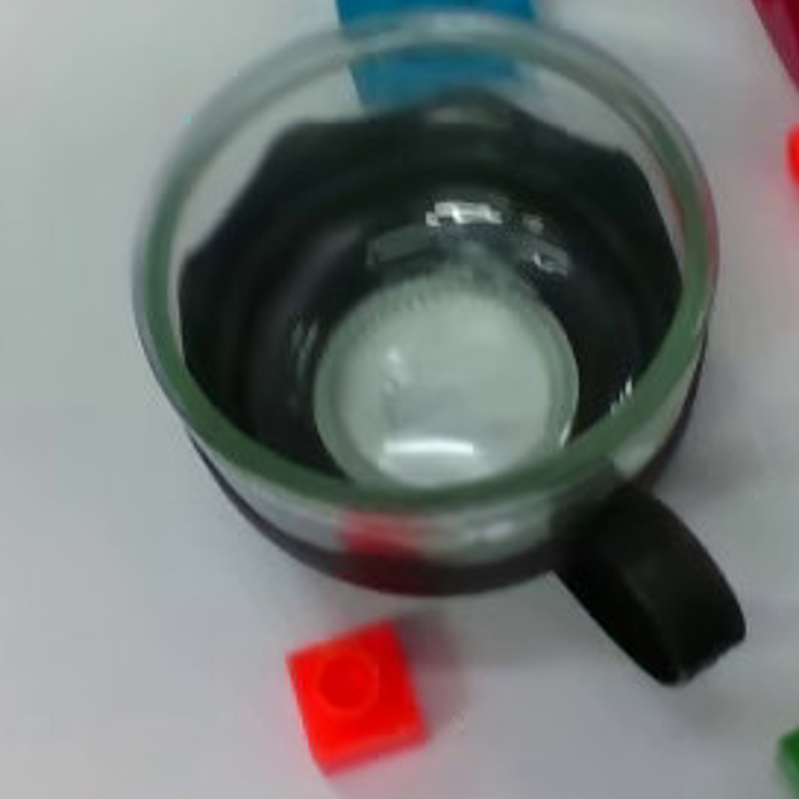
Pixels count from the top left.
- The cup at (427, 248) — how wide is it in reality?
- 2.9 inches
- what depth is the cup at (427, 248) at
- 11.0 inches
